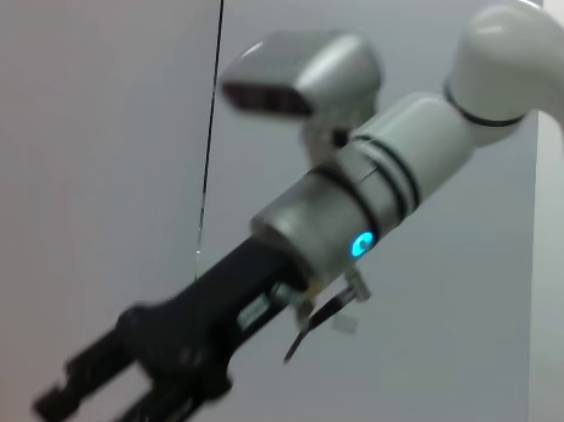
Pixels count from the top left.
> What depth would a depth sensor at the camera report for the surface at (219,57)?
97.7 centimetres
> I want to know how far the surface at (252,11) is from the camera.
97.4 centimetres
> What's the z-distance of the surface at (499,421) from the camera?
78.9 centimetres
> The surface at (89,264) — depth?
75.6 centimetres
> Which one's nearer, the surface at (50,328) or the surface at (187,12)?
The surface at (50,328)
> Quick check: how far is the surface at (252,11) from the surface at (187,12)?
9.2 centimetres
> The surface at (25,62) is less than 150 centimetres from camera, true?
Yes
